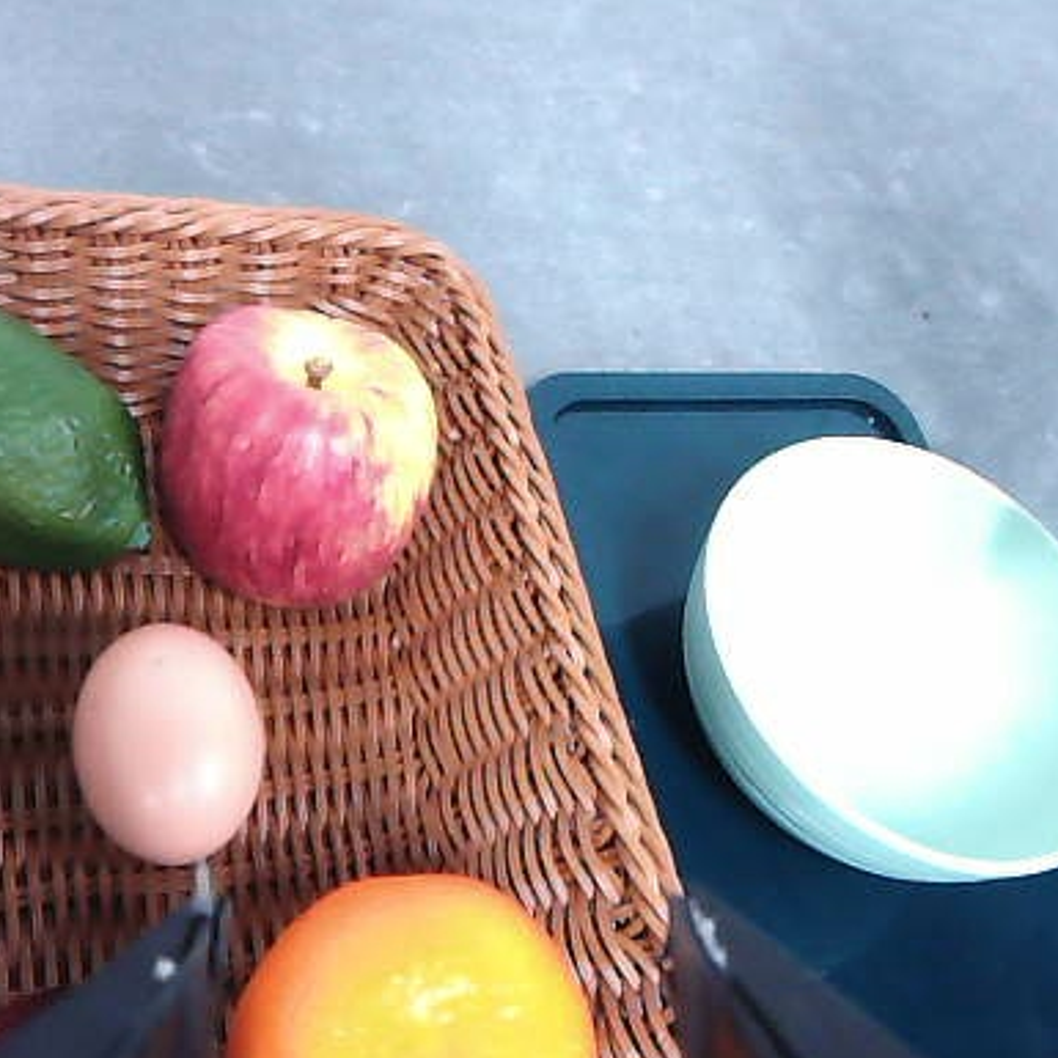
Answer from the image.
Edge to edge, how wide is the apple at column 300, row 424? Answer: 6.7cm.
Estimate the distance from the camera to the apple at column 300, row 424. Answer: 29.5cm.
Before I do anything, I need to know how wide the egg is. Answer: 4.3cm.
